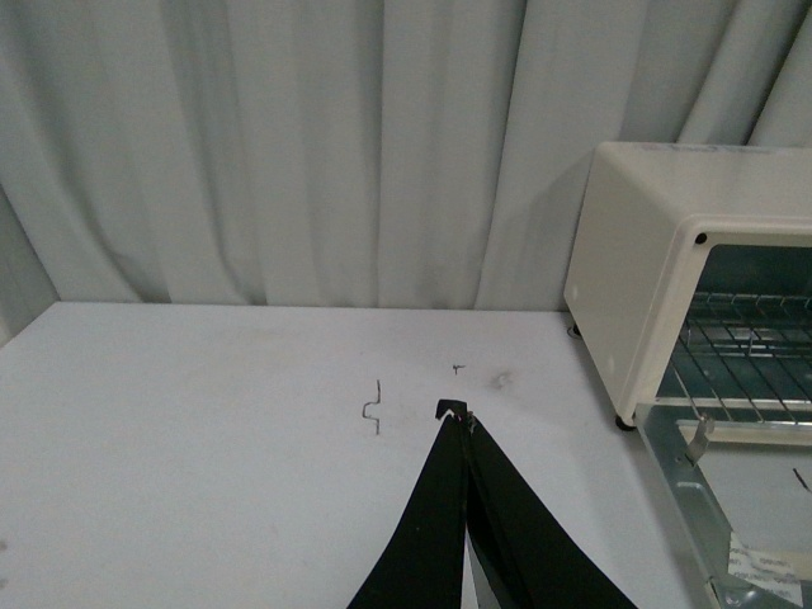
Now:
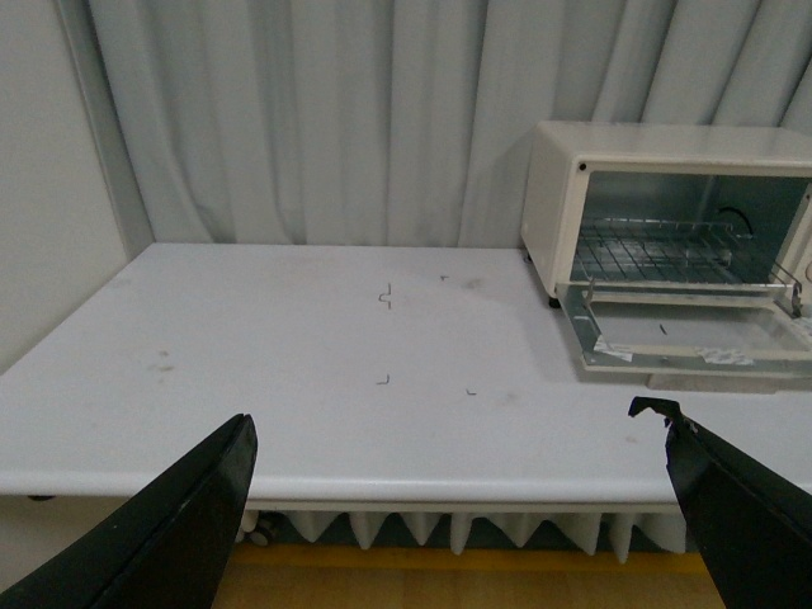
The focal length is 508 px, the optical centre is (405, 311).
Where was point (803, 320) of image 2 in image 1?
out of view
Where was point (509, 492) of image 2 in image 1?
hidden
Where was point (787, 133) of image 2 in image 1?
out of view
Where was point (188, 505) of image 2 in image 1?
on the gripper
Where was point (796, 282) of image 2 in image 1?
out of view
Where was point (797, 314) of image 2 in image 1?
out of view
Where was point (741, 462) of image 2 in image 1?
on the gripper
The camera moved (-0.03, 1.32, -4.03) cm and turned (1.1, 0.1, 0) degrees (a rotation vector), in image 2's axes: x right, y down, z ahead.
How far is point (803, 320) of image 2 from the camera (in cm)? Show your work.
Same point in image 1: out of view, so can't triangulate
Estimated depth ≈ 56.0 cm
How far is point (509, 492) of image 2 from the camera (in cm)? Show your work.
Same point in image 1: hidden, so can't triangulate
Estimated depth ≈ 40.2 cm
